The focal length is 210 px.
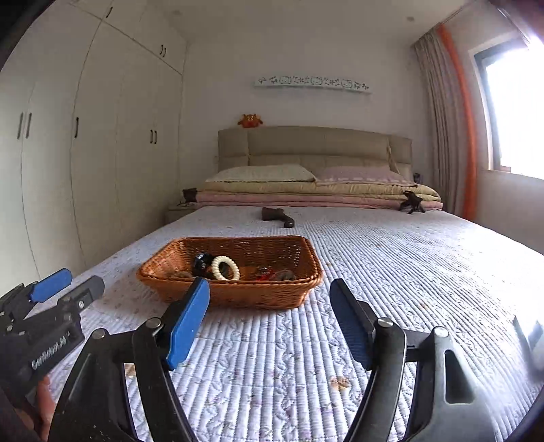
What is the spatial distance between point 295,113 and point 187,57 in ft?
4.84

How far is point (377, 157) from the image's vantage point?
66.27 inches

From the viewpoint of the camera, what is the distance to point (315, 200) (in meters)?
1.22

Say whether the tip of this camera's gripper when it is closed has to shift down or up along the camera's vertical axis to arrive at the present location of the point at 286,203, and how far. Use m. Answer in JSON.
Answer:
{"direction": "up", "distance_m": 0.175}

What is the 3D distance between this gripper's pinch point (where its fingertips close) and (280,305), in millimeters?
181

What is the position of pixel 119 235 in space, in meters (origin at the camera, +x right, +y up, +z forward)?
(-1.069, -0.065, 1.193)

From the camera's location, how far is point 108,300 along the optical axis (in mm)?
276

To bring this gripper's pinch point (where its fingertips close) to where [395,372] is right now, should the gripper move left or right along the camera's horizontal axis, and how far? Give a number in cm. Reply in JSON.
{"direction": "right", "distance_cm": 3.9}

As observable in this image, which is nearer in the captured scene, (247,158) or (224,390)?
(224,390)

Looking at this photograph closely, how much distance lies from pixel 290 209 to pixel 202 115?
59.56 inches

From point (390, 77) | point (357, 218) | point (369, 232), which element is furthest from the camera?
point (390, 77)

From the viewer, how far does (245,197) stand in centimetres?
124.5

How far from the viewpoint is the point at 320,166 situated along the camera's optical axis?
1687 mm

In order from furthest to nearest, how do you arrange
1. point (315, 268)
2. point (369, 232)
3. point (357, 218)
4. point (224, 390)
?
1. point (357, 218)
2. point (369, 232)
3. point (315, 268)
4. point (224, 390)

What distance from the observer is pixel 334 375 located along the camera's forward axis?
17.3 centimetres

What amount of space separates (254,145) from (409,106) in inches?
68.97

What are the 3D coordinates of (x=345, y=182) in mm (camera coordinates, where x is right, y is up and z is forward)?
(463, 280, 1238)

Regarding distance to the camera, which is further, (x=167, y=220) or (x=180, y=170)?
(x=180, y=170)

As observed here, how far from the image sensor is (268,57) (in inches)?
64.23

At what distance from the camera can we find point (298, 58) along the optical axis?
161.1cm

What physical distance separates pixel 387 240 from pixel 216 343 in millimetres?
579

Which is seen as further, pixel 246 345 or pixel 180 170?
pixel 180 170

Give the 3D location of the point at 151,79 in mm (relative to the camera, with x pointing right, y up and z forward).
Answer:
(-1055, 1297, 1272)

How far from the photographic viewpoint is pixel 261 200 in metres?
1.24

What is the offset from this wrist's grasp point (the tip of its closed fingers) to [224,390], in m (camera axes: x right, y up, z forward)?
(-0.048, -0.128, 0.030)

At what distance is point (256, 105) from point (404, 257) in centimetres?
188.7

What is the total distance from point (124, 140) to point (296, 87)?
5.258ft
